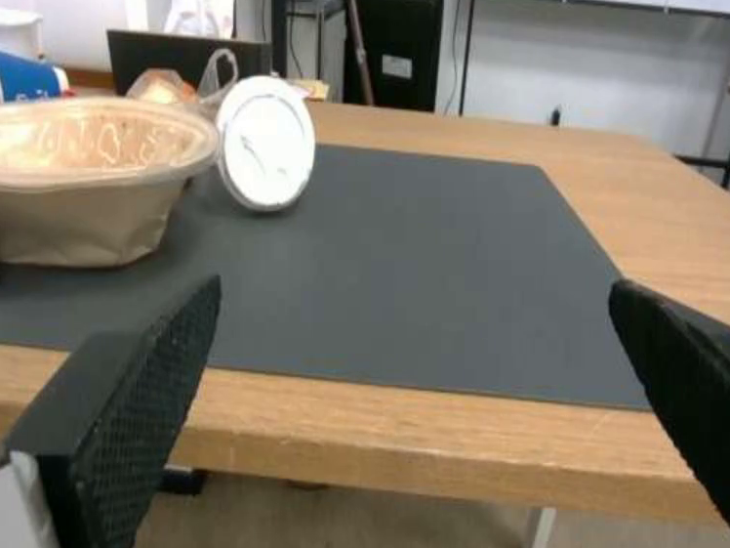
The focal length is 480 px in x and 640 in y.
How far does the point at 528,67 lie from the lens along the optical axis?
2.830 m

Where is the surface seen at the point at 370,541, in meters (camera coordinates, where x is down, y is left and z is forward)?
(0.459, -0.012, 1.085)

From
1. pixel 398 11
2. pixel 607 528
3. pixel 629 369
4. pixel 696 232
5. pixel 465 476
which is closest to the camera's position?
pixel 465 476

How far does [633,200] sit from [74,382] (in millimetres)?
564

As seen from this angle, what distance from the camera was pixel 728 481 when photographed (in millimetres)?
84

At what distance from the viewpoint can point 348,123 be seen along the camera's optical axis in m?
0.724

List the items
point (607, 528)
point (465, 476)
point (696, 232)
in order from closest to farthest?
point (465, 476) → point (696, 232) → point (607, 528)

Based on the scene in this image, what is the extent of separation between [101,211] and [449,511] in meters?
1.061

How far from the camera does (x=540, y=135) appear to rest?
737 mm

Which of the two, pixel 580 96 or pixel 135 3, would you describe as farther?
pixel 580 96

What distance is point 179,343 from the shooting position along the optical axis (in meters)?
0.094

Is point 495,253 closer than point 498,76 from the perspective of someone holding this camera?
Yes

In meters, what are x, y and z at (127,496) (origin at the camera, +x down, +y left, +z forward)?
(0.027, 0.038, 0.077)

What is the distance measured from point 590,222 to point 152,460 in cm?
45.7

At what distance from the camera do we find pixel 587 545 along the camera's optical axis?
1104mm

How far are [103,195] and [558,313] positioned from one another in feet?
0.961

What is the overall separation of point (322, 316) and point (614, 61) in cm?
308.1

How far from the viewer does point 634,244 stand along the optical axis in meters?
0.419

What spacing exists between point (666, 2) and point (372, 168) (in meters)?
2.587

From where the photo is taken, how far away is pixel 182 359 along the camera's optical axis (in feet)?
0.312

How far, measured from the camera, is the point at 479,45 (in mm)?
2806

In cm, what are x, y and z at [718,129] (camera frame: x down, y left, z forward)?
(-67.8, -221.1, 289.2)

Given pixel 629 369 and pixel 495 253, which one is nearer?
pixel 629 369
